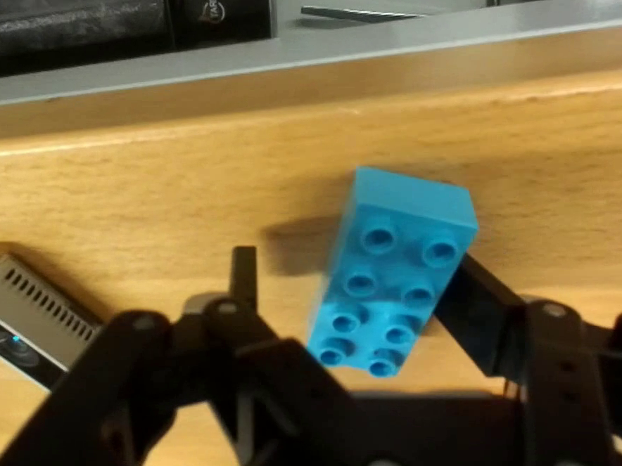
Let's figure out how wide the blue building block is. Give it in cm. Maybe 3.4 centimetres.
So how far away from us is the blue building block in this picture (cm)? The camera is 14.7 centimetres from the blue building block.
